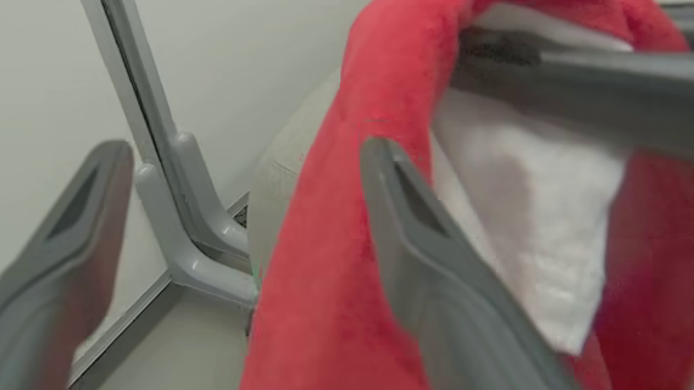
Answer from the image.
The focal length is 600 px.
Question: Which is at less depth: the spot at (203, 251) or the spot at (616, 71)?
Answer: The spot at (616, 71).

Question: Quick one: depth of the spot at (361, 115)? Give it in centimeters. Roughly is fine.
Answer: Approximately 11 cm.

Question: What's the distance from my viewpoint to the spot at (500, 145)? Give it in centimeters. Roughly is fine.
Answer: Approximately 13 cm.

